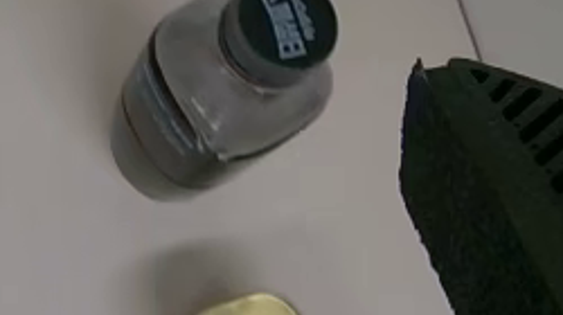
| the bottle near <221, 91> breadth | 6.6 centimeters |
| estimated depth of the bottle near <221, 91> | 32.6 centimeters |
